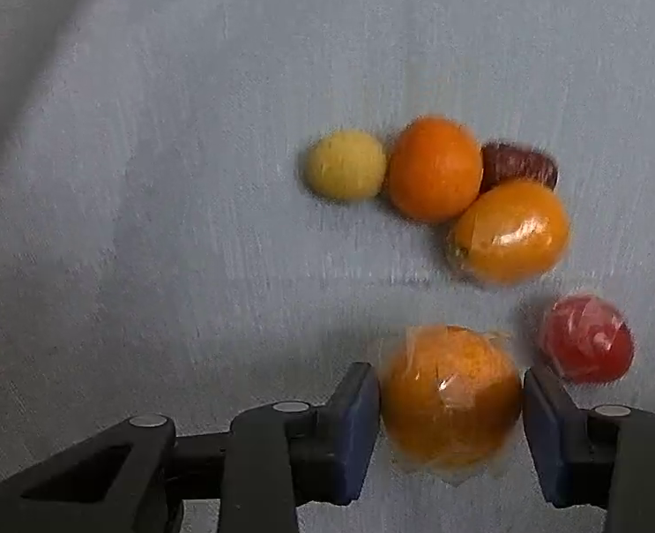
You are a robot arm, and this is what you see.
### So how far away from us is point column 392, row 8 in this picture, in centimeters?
29.4 centimeters

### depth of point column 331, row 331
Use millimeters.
231 millimeters

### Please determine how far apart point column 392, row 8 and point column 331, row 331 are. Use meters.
0.160 meters

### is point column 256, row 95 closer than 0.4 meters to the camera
Yes

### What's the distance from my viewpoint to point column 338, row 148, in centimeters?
23.6 centimeters

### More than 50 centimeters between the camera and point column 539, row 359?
No

